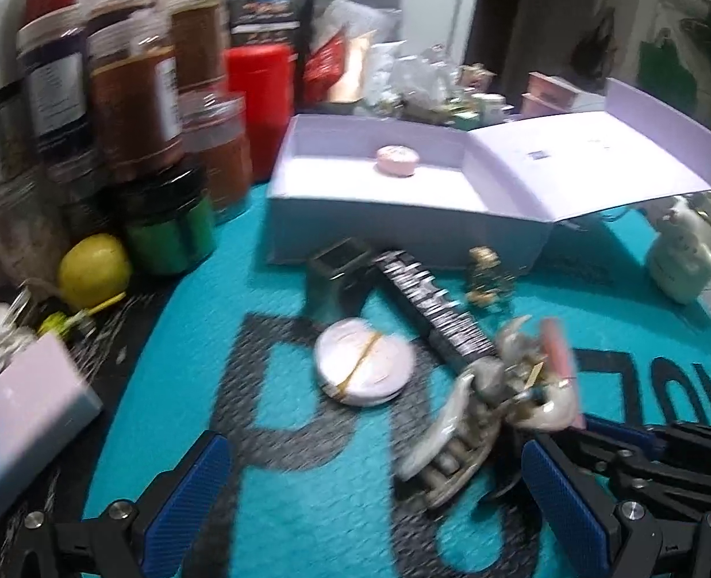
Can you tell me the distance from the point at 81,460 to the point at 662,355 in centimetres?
46.4

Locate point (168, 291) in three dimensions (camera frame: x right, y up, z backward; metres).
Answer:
(-0.142, 0.001, -0.241)

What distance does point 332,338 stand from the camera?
0.660ft

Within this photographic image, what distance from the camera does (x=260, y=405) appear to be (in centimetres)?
17.8

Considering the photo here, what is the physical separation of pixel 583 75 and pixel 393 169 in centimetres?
225.3

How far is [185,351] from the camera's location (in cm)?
20.1

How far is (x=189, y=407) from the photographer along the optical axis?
0.565ft

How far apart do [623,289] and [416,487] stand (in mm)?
324

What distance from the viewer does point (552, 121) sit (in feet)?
1.24

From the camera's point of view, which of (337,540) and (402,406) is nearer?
(337,540)

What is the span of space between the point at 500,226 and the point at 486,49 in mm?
3886

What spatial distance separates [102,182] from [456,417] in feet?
0.94

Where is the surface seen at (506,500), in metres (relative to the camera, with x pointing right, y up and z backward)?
(0.078, -0.108, -0.146)

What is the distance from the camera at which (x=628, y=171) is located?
10.52 inches

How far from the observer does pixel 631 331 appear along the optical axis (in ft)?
0.84

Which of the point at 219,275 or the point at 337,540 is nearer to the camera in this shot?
the point at 337,540

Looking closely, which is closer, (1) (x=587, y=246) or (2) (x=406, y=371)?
(2) (x=406, y=371)

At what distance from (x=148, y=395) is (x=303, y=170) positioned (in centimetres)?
30.0

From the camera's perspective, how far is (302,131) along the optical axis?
1.328 ft

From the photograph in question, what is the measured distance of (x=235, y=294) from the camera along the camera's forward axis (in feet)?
0.79

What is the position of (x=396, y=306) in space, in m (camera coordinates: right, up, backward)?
(0.028, -0.012, -0.244)

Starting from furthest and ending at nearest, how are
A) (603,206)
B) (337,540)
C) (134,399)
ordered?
(603,206)
(134,399)
(337,540)

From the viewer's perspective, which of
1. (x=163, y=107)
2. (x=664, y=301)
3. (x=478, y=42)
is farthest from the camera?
(x=478, y=42)
